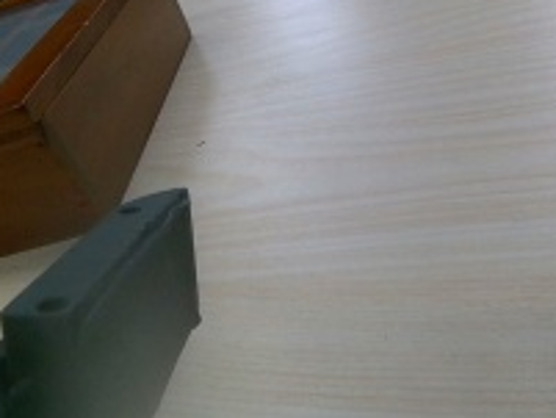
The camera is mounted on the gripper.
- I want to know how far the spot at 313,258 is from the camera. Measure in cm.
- Its depth is about 19.6 centimeters.
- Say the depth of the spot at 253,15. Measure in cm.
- Roughly 39.3 centimeters.
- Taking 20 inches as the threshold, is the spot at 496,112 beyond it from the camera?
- No.
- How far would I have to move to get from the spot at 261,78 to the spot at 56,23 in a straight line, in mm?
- ~97 millimeters
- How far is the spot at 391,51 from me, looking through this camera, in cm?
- Maybe 28.8 centimeters.
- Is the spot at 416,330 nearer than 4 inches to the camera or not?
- No.
